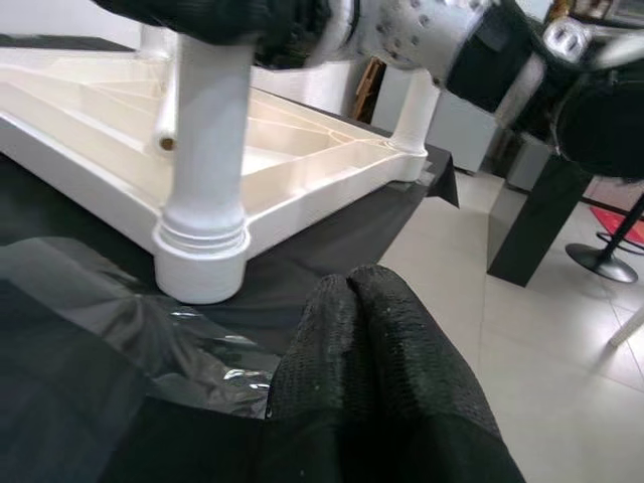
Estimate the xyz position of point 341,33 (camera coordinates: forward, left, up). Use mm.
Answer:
(221, -9, 111)

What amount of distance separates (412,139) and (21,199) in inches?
14.59

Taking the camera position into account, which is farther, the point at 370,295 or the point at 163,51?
the point at 163,51

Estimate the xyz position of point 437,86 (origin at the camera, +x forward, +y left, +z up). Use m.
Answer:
(0.261, -0.071, 0.098)

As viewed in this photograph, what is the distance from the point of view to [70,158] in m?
0.269

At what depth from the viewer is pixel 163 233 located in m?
0.217

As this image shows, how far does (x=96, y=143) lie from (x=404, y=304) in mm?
288

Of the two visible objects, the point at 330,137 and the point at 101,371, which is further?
the point at 330,137

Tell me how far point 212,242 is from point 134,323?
5.7 cm

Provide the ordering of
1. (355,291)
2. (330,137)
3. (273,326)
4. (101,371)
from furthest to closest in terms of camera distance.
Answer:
(330,137), (273,326), (101,371), (355,291)

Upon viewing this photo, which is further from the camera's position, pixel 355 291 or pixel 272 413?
pixel 355 291

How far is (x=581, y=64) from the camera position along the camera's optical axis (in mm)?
211

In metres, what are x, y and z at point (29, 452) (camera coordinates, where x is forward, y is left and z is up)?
(0.149, 0.107, -0.077)

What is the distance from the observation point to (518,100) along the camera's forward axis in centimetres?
23.1

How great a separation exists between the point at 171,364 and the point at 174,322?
0.028 m

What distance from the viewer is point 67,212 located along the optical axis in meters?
0.278

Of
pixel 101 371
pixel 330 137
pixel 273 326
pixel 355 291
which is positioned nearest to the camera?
pixel 355 291

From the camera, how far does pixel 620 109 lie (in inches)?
8.05

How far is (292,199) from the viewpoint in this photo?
1.018 ft

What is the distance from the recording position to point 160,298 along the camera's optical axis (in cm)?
22.8

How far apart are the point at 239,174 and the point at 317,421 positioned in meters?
0.178

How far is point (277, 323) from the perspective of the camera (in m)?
0.242

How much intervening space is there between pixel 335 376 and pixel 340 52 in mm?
216
